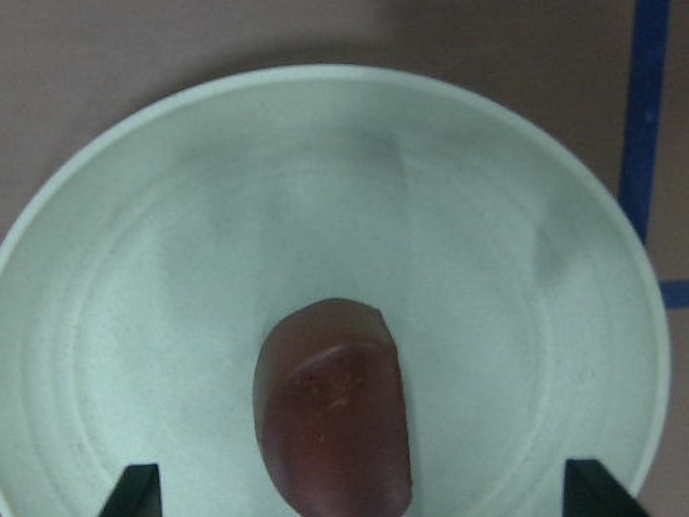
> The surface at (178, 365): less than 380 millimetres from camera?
Yes
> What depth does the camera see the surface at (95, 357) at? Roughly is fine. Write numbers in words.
One hundred ninety-nine millimetres
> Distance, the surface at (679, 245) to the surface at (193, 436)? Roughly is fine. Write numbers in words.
One hundred sixty-four millimetres
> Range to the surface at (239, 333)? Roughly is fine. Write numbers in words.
Two hundred two millimetres
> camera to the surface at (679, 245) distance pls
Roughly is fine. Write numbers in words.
Two hundred eight millimetres
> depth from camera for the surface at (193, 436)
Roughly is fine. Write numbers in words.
Two hundred thirteen millimetres
